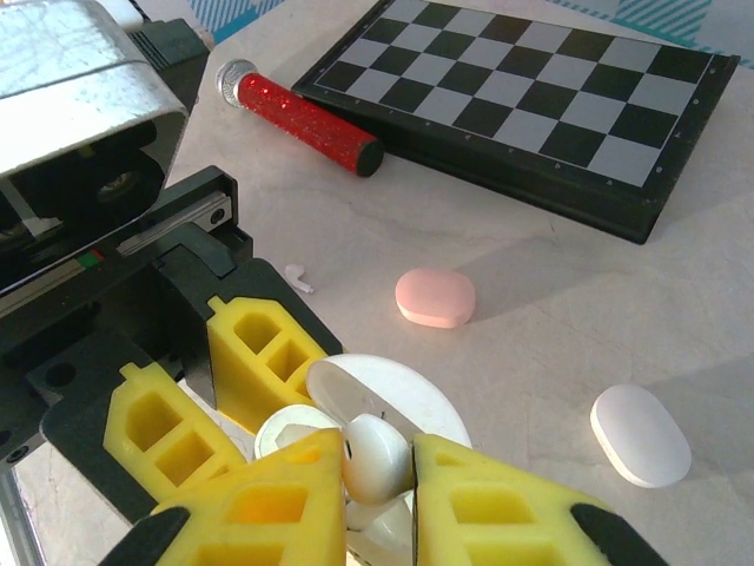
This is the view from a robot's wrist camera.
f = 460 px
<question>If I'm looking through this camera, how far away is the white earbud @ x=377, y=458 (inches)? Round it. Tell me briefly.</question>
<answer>In camera coordinates, the white earbud @ x=377, y=458 has a depth of 3 in.</answer>
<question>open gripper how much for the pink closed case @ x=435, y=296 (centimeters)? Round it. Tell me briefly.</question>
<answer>Edge to edge, the pink closed case @ x=435, y=296 spans 6 cm.</answer>
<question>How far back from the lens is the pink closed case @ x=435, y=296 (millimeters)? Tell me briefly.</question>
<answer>The pink closed case @ x=435, y=296 appears at a camera distance of 340 mm.</answer>
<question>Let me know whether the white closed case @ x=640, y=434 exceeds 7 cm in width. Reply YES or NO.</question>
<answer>NO</answer>
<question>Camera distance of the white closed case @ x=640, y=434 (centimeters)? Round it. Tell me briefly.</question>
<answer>From where the picture was taken, the white closed case @ x=640, y=434 is about 27 cm away.</answer>
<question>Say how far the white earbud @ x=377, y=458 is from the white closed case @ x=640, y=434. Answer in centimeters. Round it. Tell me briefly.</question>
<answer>The distance from the white earbud @ x=377, y=458 to the white closed case @ x=640, y=434 is 25 cm.</answer>
